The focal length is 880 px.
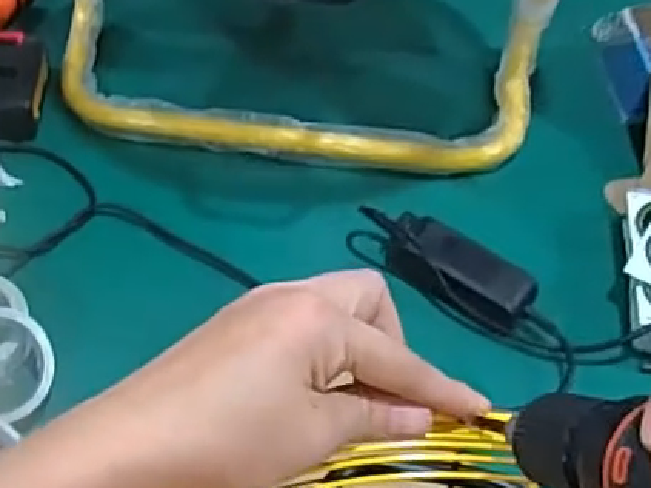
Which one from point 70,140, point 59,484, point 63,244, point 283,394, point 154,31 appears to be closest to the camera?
point 59,484

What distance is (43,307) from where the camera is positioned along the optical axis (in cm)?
74.9

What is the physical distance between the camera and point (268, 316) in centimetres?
30.1

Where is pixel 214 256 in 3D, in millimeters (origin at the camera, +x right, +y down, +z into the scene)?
(-107, 12, 830)

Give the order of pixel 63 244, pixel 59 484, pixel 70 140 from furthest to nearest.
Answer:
1. pixel 70 140
2. pixel 63 244
3. pixel 59 484

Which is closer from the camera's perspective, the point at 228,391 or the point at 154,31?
the point at 228,391

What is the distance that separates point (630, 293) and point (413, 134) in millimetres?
242

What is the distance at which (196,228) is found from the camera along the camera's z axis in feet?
2.774

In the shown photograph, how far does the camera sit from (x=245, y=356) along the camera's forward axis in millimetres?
287

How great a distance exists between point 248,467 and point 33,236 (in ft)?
1.906

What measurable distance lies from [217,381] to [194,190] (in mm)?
605

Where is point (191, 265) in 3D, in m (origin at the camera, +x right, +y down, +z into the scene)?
(-0.128, 0.021, 0.821)

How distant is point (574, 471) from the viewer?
0.270 meters

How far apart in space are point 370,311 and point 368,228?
537 millimetres

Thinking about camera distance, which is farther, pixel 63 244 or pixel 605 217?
pixel 605 217

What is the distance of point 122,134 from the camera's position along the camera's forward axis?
89.5 cm

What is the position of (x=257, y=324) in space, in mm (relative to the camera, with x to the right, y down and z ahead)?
(-24, 27, 297)

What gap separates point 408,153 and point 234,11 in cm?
27.1

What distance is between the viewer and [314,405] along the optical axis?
0.977 ft

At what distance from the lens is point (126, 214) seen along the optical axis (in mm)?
842

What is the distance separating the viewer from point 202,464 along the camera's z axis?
274 millimetres

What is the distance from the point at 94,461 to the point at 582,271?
0.701 m

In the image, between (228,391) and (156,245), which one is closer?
(228,391)
